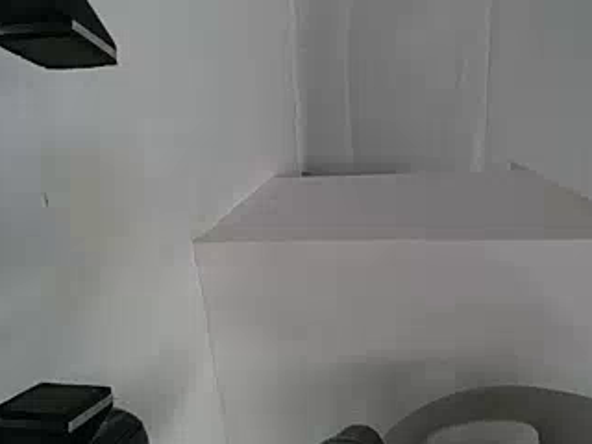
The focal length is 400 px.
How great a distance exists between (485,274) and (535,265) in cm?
4.1

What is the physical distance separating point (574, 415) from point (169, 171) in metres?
0.360

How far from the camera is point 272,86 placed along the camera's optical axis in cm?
68.8

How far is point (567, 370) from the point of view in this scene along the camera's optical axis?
0.350 meters

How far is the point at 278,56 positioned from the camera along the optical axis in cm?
73.0

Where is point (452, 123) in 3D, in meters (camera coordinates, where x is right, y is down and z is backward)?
(0.339, -0.214, -0.850)

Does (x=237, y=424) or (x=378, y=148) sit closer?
(x=237, y=424)

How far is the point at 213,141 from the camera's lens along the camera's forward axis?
43.5cm

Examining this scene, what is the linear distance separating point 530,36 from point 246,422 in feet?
2.824

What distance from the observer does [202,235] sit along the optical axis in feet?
1.305

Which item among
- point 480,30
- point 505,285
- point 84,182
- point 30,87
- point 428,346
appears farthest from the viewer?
point 480,30

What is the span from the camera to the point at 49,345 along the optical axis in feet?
0.711

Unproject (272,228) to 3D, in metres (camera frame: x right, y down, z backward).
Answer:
(-0.023, 0.007, -0.401)

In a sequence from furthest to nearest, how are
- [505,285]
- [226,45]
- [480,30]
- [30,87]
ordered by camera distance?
[480,30] > [226,45] > [505,285] > [30,87]

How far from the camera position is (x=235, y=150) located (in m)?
0.502

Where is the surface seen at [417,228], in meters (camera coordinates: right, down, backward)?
(0.114, 0.006, -0.369)

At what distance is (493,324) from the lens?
1.148 ft

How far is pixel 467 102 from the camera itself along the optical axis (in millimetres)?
833

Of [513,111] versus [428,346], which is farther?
[513,111]

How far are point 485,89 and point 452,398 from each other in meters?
0.709

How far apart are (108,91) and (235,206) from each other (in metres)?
0.244

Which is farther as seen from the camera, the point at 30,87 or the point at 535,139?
the point at 535,139

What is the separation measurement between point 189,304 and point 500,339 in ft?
0.937
